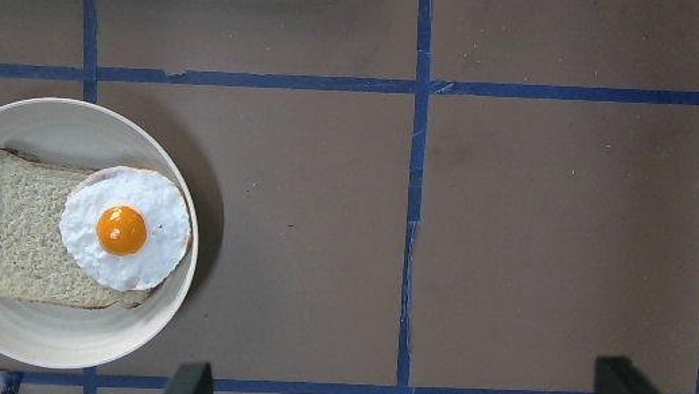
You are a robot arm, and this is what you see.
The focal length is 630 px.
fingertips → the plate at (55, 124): 0.377 metres.
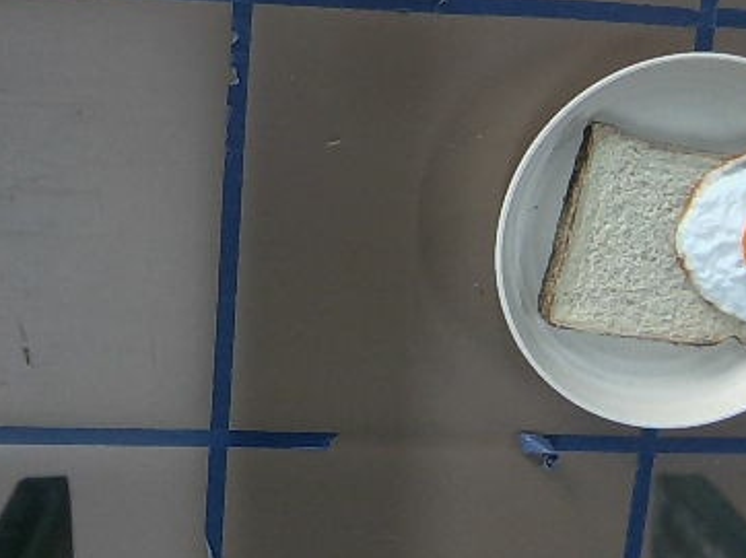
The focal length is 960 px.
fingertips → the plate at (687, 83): 0.391 metres.
